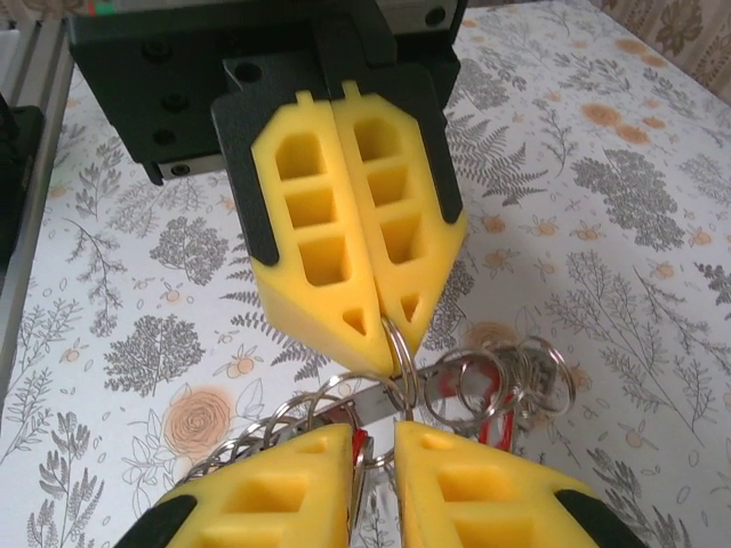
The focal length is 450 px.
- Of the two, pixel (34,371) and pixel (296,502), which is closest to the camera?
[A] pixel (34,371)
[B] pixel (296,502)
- [B]
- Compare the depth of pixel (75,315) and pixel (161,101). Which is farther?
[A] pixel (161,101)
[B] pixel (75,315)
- [B]
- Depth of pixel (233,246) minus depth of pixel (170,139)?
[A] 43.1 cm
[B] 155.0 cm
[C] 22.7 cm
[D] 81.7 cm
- [C]
